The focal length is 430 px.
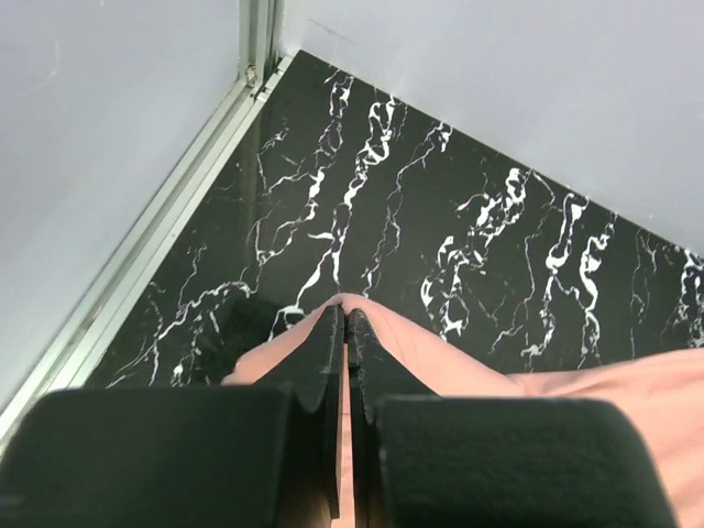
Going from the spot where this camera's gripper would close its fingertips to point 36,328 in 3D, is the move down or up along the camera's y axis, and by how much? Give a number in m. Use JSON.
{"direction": "down", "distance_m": 0.024}

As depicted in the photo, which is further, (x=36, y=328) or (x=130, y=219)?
(x=130, y=219)

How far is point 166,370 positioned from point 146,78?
0.210 metres

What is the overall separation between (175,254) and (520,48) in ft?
1.122

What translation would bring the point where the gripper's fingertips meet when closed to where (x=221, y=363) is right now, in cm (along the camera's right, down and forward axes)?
(-10.0, 5.4, 18.1)

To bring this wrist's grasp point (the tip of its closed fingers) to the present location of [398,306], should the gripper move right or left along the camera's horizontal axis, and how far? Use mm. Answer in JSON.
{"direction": "right", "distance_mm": 42}

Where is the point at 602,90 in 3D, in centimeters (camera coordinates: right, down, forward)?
(21.9, -15.6, 37.3)

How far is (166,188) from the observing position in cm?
37.1

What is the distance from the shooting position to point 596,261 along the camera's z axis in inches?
17.93

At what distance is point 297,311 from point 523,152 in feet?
0.991

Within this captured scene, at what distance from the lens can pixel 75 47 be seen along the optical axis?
0.738 feet

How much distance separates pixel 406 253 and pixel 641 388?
0.241m

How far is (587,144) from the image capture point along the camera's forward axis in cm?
42.7

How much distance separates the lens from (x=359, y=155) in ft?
1.403

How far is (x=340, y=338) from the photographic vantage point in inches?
4.82

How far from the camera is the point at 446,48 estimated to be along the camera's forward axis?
39.5cm

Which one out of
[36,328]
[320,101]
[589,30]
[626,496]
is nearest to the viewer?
[626,496]

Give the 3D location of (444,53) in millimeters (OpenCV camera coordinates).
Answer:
(86, -202, 400)

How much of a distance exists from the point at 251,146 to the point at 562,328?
346 millimetres

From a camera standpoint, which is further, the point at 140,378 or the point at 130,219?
the point at 130,219

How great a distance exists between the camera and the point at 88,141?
268mm

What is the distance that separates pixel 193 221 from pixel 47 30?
6.93 inches

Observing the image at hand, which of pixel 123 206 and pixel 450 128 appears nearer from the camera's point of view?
pixel 123 206

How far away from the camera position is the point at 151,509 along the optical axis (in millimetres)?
29

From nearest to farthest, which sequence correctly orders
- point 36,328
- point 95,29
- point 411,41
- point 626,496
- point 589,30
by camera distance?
point 626,496
point 95,29
point 36,328
point 589,30
point 411,41

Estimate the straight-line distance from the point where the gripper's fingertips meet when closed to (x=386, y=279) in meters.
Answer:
0.241

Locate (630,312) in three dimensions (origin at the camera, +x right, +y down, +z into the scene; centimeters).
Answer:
(28.9, 4.7, 44.3)
